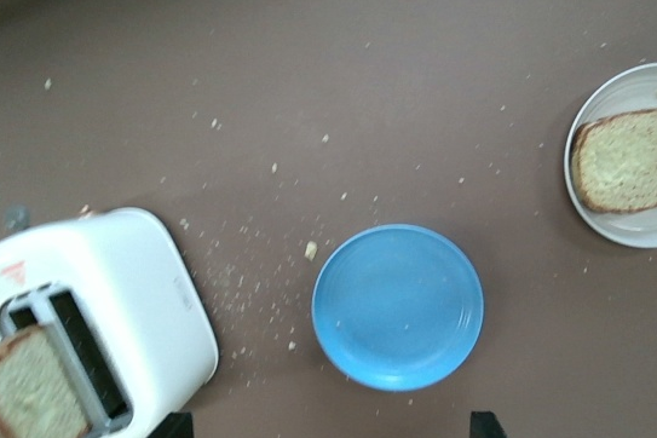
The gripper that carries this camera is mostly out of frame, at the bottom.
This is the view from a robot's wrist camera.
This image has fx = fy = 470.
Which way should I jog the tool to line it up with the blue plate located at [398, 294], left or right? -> Right.
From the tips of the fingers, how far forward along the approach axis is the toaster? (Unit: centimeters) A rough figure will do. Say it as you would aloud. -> Twenty-five centimetres.
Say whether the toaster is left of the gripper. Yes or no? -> Yes.
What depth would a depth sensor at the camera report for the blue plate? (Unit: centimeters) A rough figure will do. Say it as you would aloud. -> Fifty-six centimetres.
